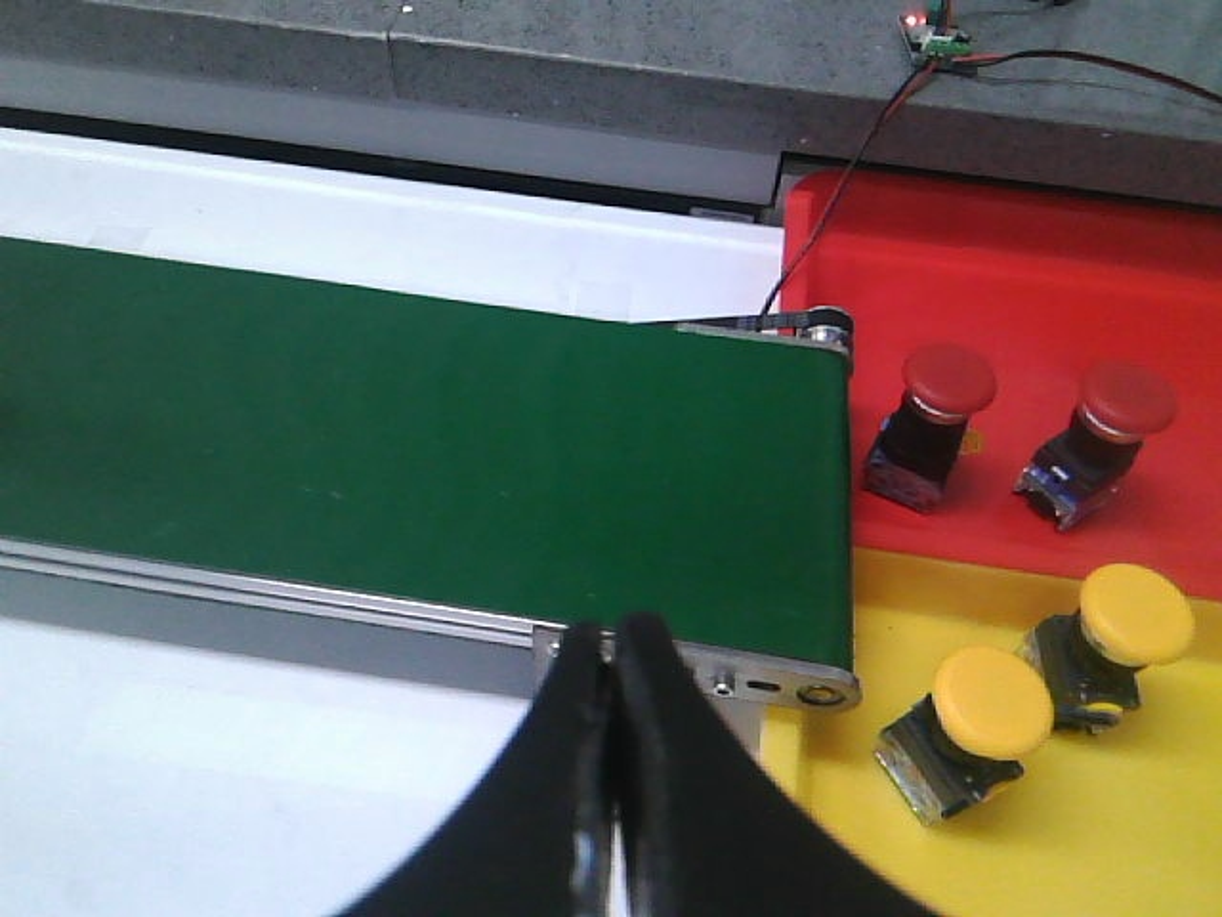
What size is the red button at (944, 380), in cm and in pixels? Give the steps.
Real size ≈ 3.7 cm
Opposite edges: (904, 380), (995, 380)
Size in pixels = 995 − 904 = 91 px
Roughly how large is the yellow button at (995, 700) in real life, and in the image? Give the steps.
Real size ≈ 3.6 cm
Opposite edges: (939, 720), (1042, 685)
Size in pixels = √((1042 − 939)² + (720 − 685)²) = 109 px
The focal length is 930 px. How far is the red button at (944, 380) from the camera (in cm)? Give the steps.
Distance = focal length × real size ÷ size in pixels = 930 × 3.7 ÷ 91 = 37.8 cm
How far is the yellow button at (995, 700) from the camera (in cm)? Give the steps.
Distance = focal length × real size ÷ size in pixels = 930 × 3.6 ÷ 109 = 30.7 cm
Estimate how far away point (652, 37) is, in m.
0.51
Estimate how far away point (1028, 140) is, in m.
0.48
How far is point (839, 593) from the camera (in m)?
0.33
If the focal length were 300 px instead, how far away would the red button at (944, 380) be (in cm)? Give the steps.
Distance = focal length × real size ÷ size in pixels = 300 × 3.7 ÷ 91 = 12.2 cm
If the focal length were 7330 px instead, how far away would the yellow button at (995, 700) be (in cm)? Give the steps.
Distance = focal length × real size ÷ size in pixels = 7330 × 3.6 ÷ 109 = 242.1 cm
